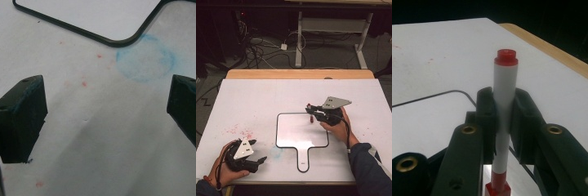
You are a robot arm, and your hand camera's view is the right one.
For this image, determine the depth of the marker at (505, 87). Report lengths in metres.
Close to 0.086m.
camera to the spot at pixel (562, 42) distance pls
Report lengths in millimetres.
Somewhere near 1330mm.
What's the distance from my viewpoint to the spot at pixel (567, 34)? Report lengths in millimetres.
That's 1295mm.
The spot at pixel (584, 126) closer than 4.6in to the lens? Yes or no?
No
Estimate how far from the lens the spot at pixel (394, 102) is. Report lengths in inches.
8.6in or so.
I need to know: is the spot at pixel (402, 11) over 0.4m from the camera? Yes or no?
Yes
